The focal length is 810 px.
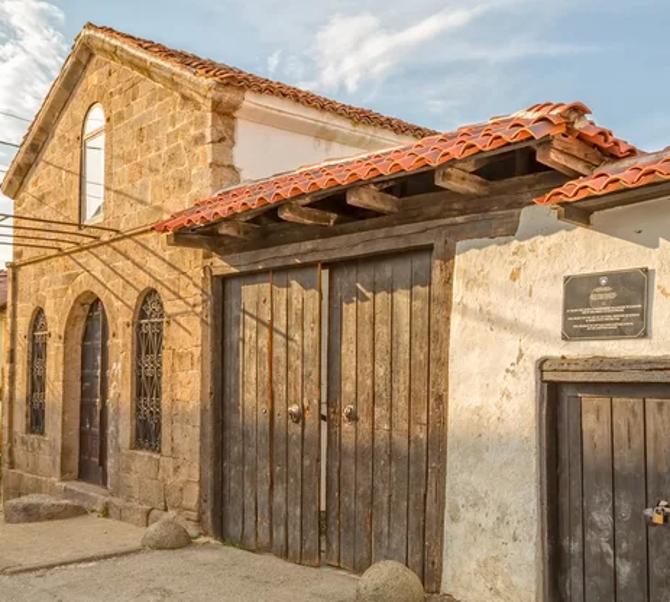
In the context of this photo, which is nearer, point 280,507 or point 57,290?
point 280,507

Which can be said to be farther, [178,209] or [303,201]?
[178,209]

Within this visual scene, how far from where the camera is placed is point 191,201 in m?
8.58

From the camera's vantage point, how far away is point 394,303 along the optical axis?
6.44 m

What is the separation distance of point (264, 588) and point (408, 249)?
9.39 ft

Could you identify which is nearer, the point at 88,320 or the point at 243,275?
the point at 243,275

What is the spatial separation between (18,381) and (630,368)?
1004 cm

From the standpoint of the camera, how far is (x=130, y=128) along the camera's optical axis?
9892 millimetres

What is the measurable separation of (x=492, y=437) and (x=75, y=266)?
714 cm

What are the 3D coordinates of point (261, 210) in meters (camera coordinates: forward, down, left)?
(6.68, -0.74, 0.61)

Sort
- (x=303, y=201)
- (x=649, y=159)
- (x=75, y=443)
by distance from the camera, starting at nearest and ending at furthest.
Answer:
(x=649, y=159)
(x=303, y=201)
(x=75, y=443)

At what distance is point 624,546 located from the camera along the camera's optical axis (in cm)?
491

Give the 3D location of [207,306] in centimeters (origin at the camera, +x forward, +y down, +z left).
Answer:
(818, 5, 129)

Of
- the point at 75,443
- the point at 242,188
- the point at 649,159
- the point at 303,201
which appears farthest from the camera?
the point at 75,443

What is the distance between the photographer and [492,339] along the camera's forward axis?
222 inches

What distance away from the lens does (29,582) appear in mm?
6603

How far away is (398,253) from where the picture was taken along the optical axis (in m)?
6.47

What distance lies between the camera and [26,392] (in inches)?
476

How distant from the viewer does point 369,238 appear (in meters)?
6.55

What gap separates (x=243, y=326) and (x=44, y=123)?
6.02 metres

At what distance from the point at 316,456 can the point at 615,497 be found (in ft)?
8.98

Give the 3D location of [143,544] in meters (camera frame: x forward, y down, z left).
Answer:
(7.54, 2.30, 1.80)

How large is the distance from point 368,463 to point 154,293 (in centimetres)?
389
